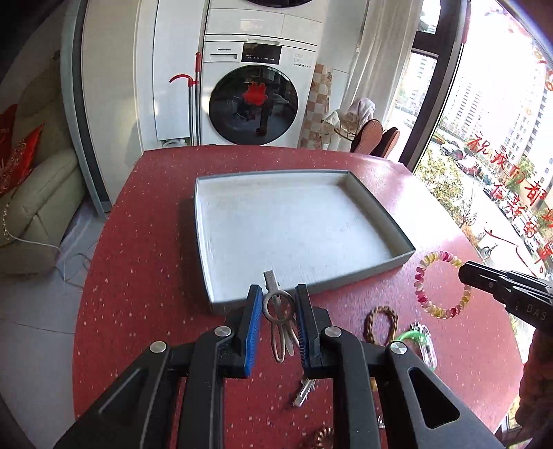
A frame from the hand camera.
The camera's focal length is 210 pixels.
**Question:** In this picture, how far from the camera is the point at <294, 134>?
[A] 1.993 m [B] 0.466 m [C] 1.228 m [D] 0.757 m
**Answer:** C

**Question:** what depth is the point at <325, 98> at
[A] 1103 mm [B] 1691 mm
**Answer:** A

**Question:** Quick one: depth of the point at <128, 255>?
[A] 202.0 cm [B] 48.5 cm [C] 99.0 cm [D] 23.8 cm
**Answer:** D

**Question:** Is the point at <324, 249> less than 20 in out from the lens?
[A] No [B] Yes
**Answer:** B

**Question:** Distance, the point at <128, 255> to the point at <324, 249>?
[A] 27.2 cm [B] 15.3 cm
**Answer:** A

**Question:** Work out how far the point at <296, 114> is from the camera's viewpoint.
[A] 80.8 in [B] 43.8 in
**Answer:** B

